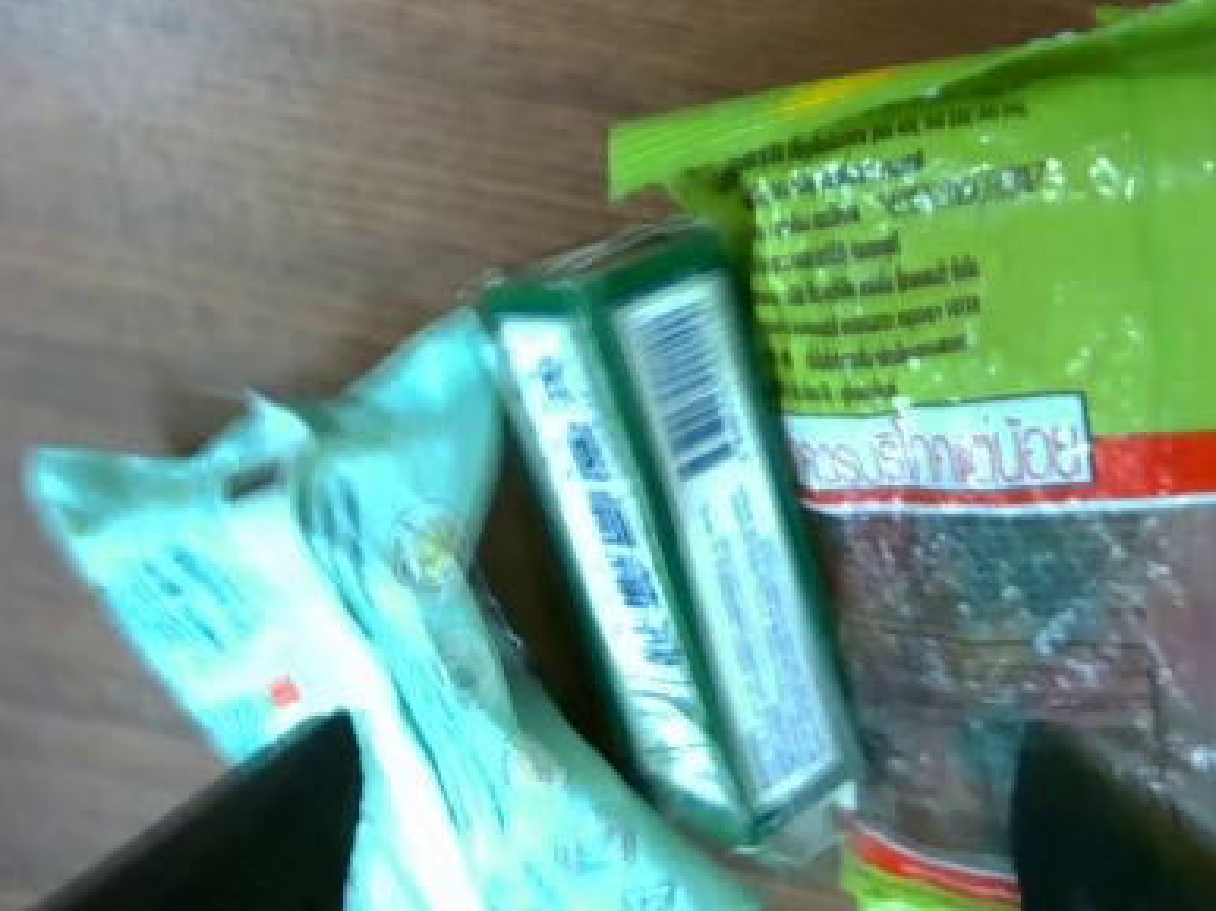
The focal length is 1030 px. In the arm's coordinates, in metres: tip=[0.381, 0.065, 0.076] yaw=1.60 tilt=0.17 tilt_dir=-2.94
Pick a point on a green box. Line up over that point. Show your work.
Green box: pixel (641, 408)
Spot straight below the gripper: (696, 538)
Offset right in the picture ≈ -0.008 m
Offset up in the picture ≈ 0.019 m
Picture right, in the arm's axes = (cos(yaw), sin(yaw)) = (cos(1.60), sin(1.60)) = (-0.029, 1.000)
Picture up, in the arm's axes = (-sin(yaw), cos(yaw)) = (-1.000, -0.029)
Move = offset right * picture right + offset up * picture up = -0.008 * (-0.029, 1.000) + 0.019 * (-1.000, -0.029) = (-0.019, -0.009) m
New position = tip + move = (0.381, 0.065) + (-0.019, -0.009) = (0.362, 0.056) m
Length of the move = sqrt((-0.019)^2 + (-0.009)^2) = 0.021 m
Lined up before moving (within 0.02 m)? 0.021 >= 0.02, so no
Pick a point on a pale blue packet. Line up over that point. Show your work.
Pale blue packet: pixel (269, 553)
Spot straight below the gripper: (696, 538)
Offset right in the picture ≈ -0.063 m
Offset up in the picture ≈ -0.003 m
Picture right, in the arm's axes = (cos(yaw), sin(yaw)) = (cos(1.60), sin(1.60)) = (-0.029, 1.000)
Picture up, in the arm's axes = (-sin(yaw), cos(yaw)) = (-1.000, -0.029)
Move = offset right * picture right + offset up * picture up = -0.063 * (-0.029, 1.000) + (-0.003) * (-1.000, -0.029) = (0.005, -0.063) m
New position = tip + move = (0.381, 0.065) + (0.005, -0.063) = (0.386, 0.002) m
Length of the move = sqrt(0.005^2 + (-0.063)^2) = 0.063 m
Lined up before moving (within 0.02 m)? 0.063 >= 0.02, so no
